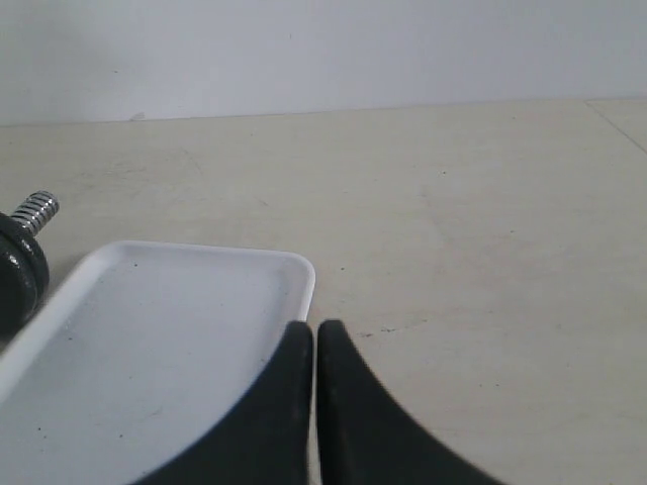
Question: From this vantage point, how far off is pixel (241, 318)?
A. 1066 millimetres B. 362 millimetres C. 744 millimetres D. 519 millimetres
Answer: B. 362 millimetres

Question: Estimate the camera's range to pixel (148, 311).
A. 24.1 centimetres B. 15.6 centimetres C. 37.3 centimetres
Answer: C. 37.3 centimetres

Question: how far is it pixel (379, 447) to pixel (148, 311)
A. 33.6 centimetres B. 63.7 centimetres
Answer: A. 33.6 centimetres

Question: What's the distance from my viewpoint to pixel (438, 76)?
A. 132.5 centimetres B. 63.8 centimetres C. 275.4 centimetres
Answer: B. 63.8 centimetres

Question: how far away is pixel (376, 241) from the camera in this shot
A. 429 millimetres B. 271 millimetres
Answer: A. 429 millimetres

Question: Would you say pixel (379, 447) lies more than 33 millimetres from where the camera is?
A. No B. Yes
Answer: B. Yes

